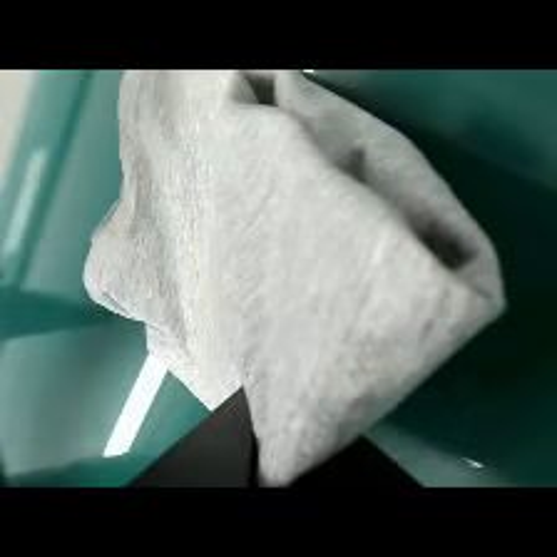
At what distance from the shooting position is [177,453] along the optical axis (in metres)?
0.118

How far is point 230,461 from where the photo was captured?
0.115 metres

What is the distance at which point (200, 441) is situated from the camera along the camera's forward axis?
12.2 centimetres

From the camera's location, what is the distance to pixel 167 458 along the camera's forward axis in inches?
4.57

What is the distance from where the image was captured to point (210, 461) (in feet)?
0.371
